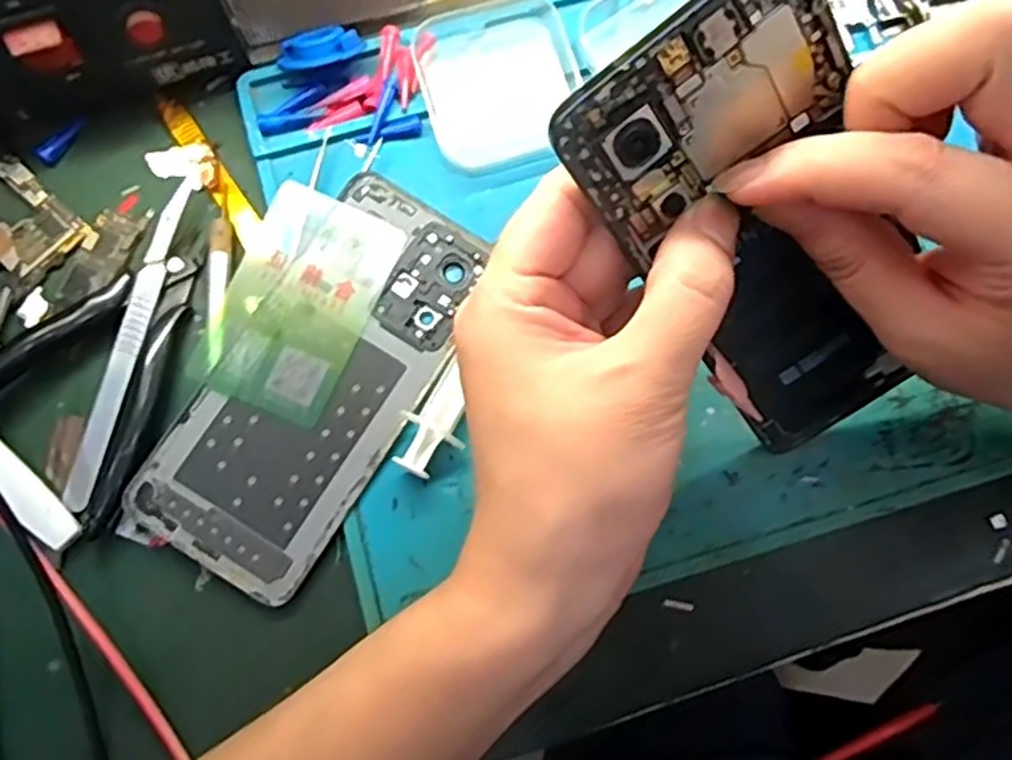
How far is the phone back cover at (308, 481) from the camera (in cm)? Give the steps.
Opposite edges: (431, 208), (193, 561)
Actual size across the view ≈ 16.2 cm
Apparent size = √((431 - 193)² + (561 - 208)²) = 426 px
Focal length ≈ 760 px
Depth = focal length × actual size / apparent size = 760 × 16.2 / 426 = 28.9 cm
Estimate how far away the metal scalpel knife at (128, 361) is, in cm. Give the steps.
Opposite edges: (187, 174), (70, 511)
Actual size across the view ≈ 13.9 cm
Apparent size = √((187 - 70)² + (511 - 174)²) = 357 px
Depth = focal length × actual size / apparent size = 760 × 13.9 / 357 = 29.6 cm
